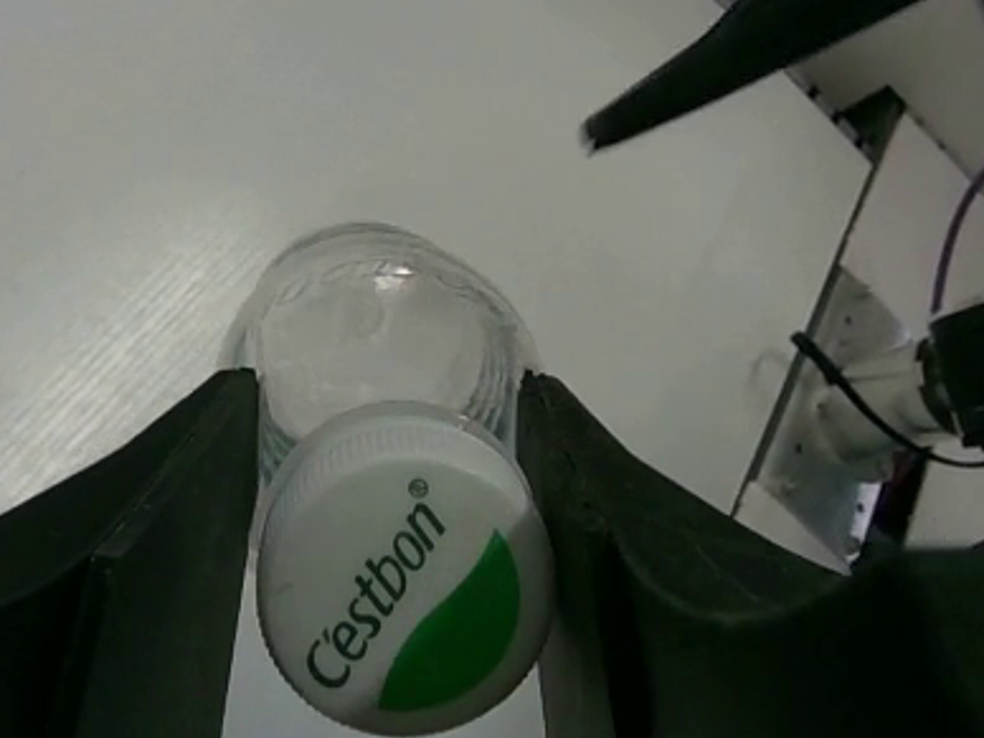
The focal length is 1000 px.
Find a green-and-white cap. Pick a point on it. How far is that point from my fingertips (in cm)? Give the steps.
Where the fingertips would meet: pixel (380, 396), depth ≈ 14.9 cm
Green-and-white cap: pixel (401, 551), depth ≈ 10.8 cm
Forward = object depth - fingertip depth = 10.8 - 14.9 = -4.1 cm
Right of the fingertips ≈ 0.4 cm
Down from the fingertips ≈ 1.2 cm
Distance = √(forward² + right² + down²) = √((-4.1)² + 0.4² + 1.2²) = 4.3 cm
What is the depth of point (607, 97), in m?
0.675
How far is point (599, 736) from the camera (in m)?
0.081
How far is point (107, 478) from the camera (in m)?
0.100
